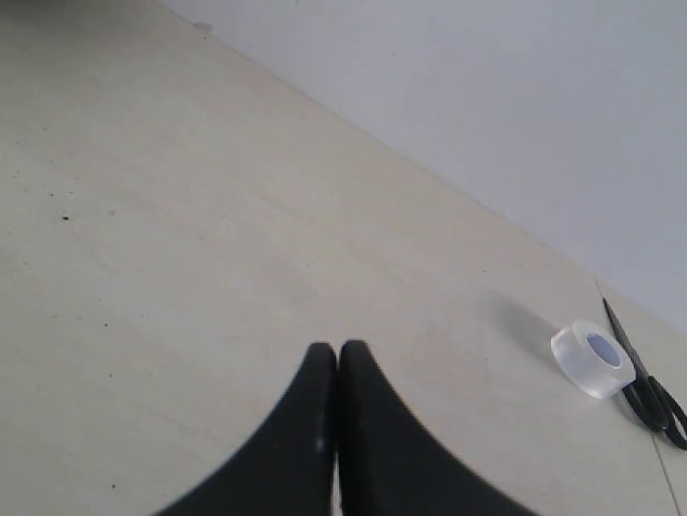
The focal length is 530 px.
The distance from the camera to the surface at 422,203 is 621 mm.
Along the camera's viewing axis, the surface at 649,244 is 674 mm out.
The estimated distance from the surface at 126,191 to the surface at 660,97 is 548 mm.
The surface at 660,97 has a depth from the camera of 578 mm.
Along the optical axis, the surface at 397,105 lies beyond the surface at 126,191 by 251 mm.
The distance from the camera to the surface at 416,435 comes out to 81 mm.
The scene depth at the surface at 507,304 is 556 mm.
